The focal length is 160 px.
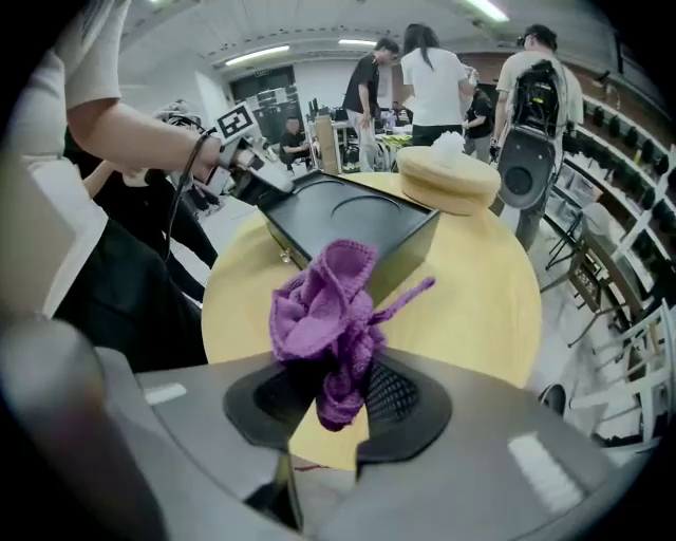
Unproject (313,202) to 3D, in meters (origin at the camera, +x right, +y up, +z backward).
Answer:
(-0.039, 0.092, -0.220)

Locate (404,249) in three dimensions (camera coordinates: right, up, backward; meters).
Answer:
(0.061, 0.015, -0.146)

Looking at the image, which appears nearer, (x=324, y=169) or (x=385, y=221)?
(x=385, y=221)

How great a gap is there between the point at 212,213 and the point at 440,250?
10.418 feet

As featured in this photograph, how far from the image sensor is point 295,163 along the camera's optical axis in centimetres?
253.7

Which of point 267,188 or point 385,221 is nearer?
point 385,221

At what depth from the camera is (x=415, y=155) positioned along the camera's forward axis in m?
0.280

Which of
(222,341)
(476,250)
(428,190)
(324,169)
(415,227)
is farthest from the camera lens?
(324,169)

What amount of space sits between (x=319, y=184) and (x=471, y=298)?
0.949 ft

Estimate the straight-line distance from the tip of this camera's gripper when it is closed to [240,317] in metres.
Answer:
0.163

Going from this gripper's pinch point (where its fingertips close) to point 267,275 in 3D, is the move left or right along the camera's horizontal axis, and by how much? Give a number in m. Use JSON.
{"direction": "left", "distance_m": 0.107}

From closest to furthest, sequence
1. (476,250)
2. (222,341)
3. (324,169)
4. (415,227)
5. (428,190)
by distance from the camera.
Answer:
1. (415,227)
2. (222,341)
3. (476,250)
4. (428,190)
5. (324,169)

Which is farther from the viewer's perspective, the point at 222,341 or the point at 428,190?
the point at 428,190

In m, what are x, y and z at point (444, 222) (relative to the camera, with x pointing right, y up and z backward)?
(0.200, 0.083, -0.269)

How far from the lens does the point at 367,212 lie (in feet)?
0.603

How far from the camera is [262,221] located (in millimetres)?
342

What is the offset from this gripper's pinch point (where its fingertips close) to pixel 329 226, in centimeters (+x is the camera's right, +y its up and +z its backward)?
(-0.6, 9.8, -7.2)

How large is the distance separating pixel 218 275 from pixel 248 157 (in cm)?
21.2

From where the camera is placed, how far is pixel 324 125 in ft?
6.190

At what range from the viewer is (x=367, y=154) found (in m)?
1.770

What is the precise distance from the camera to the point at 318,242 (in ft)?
0.539

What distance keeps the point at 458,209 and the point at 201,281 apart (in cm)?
196.0

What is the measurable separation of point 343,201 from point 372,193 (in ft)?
0.138

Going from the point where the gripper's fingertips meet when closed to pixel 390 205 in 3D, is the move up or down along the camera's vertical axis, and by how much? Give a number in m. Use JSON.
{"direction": "up", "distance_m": 0.128}

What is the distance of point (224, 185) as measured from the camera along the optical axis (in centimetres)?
21.8

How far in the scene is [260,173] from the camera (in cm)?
21.8

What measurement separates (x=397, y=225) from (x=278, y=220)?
0.153m
